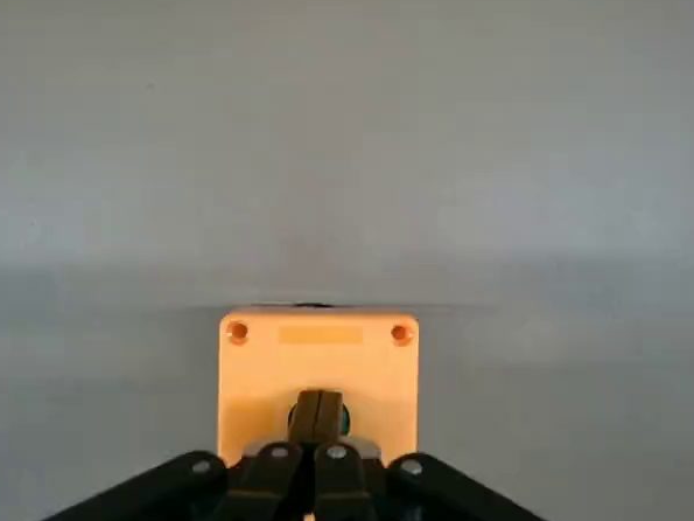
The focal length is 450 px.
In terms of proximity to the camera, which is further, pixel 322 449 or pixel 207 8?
pixel 207 8

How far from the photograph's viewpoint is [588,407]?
24.2 centimetres

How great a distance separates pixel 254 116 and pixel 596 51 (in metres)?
0.18

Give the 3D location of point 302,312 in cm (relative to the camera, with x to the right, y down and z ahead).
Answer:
(-1.8, 2.1, 18.0)

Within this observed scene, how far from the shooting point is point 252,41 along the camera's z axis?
0.751ft

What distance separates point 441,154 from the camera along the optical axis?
23.5 centimetres

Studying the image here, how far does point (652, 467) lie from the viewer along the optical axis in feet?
0.80

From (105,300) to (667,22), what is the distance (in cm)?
32.7

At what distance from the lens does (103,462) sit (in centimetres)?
22.5

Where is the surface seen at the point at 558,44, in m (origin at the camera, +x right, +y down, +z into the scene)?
(0.111, -0.113, 0.239)

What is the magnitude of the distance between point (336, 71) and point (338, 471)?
19.4 cm

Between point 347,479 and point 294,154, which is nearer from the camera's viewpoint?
point 347,479

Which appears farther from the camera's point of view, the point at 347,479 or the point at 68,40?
the point at 68,40

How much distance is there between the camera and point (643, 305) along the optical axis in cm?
24.3

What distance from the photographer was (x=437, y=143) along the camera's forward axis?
23.5 centimetres

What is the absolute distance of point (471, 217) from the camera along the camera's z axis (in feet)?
0.78

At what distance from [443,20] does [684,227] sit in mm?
170

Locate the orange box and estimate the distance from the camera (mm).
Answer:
(316,369), 171 mm
